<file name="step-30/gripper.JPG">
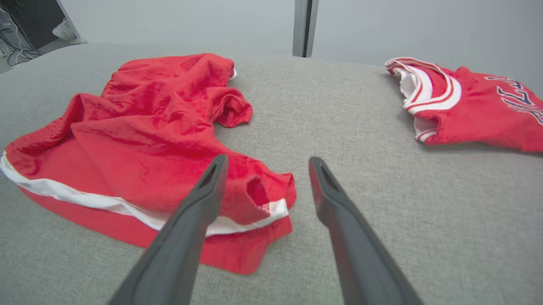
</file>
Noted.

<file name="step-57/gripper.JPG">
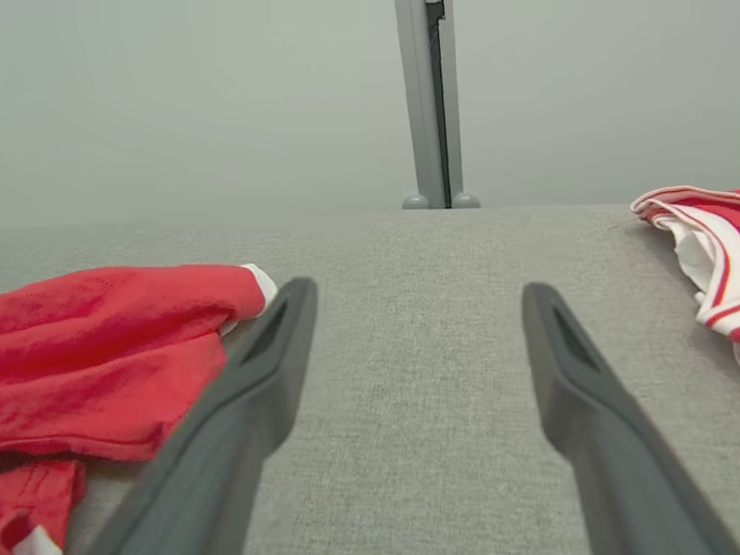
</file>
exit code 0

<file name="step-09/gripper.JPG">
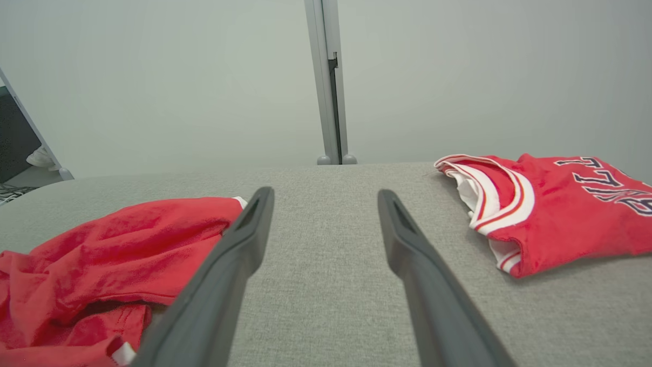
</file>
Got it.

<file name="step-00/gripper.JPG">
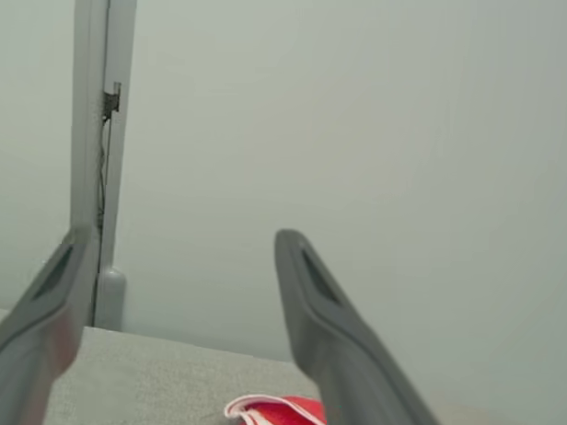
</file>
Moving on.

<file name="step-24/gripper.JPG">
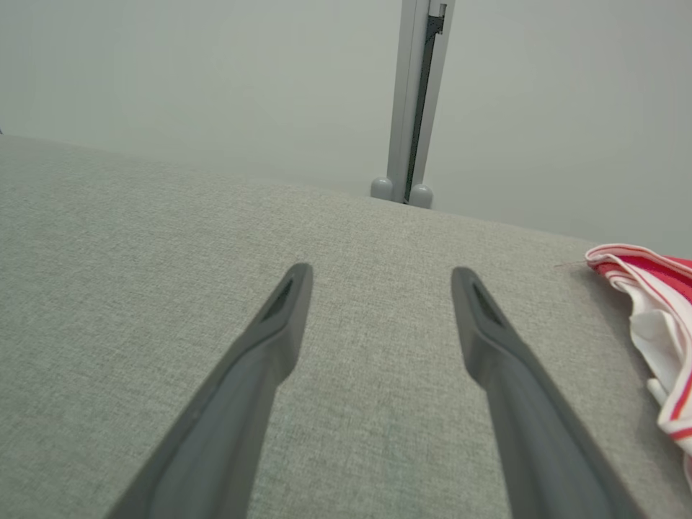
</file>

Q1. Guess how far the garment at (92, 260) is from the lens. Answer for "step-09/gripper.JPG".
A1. 7.9 inches

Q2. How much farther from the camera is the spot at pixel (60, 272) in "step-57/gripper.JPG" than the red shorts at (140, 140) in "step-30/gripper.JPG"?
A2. 8.9 inches

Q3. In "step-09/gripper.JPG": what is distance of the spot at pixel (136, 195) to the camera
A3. 16.0 inches

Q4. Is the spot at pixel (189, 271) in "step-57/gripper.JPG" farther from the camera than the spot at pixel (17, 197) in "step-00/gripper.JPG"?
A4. No

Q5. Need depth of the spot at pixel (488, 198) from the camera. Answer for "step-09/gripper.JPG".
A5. 9.9 inches

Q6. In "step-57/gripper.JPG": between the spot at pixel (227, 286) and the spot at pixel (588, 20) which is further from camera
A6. The spot at pixel (588, 20)

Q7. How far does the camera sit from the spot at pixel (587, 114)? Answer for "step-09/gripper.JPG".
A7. 21.6 inches

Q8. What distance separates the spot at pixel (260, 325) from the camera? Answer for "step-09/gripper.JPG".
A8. 7.8 inches

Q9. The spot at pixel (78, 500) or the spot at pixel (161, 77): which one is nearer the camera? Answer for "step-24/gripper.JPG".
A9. The spot at pixel (78, 500)

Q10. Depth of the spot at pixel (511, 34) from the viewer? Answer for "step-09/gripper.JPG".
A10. 19.8 inches

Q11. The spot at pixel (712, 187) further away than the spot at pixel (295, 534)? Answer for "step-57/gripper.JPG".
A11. Yes

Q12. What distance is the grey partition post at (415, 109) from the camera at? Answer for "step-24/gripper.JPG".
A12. 20.7 inches

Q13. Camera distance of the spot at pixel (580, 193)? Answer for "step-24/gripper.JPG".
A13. 19.5 inches

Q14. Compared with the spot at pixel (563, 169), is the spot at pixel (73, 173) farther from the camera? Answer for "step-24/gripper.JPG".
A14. No

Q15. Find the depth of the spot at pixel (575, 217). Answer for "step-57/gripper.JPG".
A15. 15.0 inches

